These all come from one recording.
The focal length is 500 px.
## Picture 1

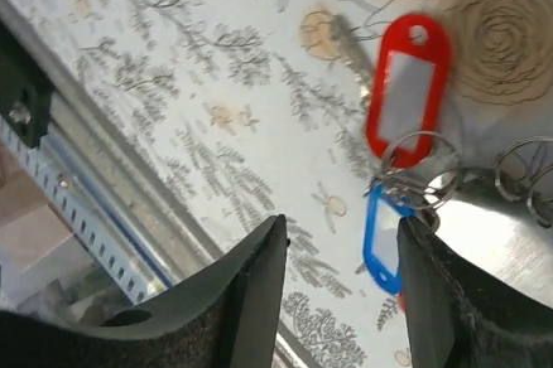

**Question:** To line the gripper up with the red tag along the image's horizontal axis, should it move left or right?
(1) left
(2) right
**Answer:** 2

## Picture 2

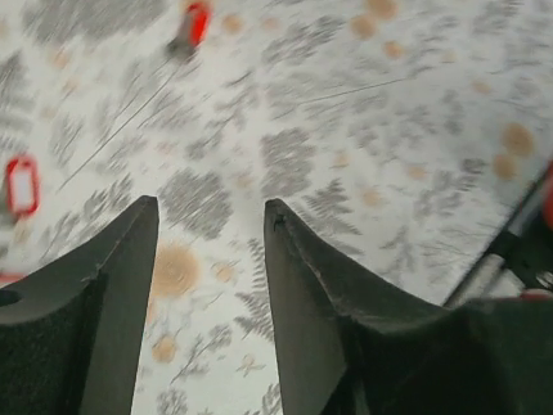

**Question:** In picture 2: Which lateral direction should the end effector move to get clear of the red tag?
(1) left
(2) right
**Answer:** 2

